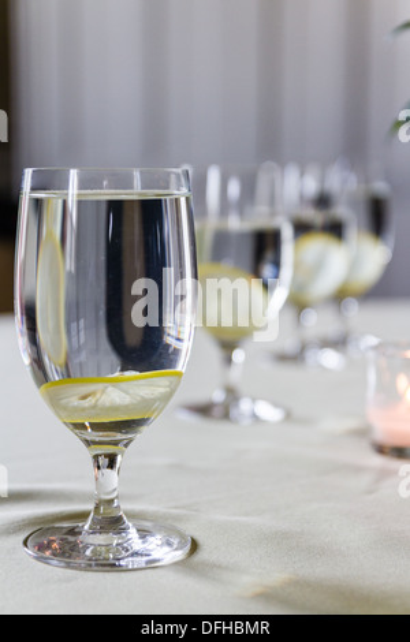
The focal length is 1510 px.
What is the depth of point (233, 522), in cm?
67.9
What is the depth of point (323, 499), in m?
0.723
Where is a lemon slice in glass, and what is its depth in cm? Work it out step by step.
Position in the image: (111, 396)
Opposite edges: (47, 402), (175, 389)
Span in pixels = sqrt((175 - 47)**2 + (402 - 389)**2) = 129 px
True span ~ 5.4 cm
Depth = focal length * true span / span in pixels = 1510 * 5.4 / 129 = 63.2 cm
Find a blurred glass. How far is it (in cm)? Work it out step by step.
Position in the image: (317, 250)
Opposite edges: (309, 362), (320, 165)
Span in pixels = sqrt((320 - 309)**2 + (362 - 165)**2) = 197 px
True span ~ 15.1 cm
Depth = focal length * true span / span in pixels = 1510 * 15.1 / 197 = 115.7 cm
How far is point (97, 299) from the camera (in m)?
0.625
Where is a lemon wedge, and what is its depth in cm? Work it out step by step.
Position in the image: (51, 295)
Opposite edges: (48, 211), (53, 364)
Span in pixels = sqrt((53 - 48)**2 + (364 - 211)**2) = 153 px
True span ~ 6.4 cm
Depth = focal length * true span / span in pixels = 1510 * 6.4 / 153 = 63.2 cm
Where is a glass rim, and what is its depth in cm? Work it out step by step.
Position in the image: (105, 179)
Opposite edges: (22, 179), (189, 179)
Span in pixels = 189 - 22 = 167 px
True span ~ 7.0 cm
Depth = focal length * true span / span in pixels = 1510 * 7.0 / 167 = 63.3 cm
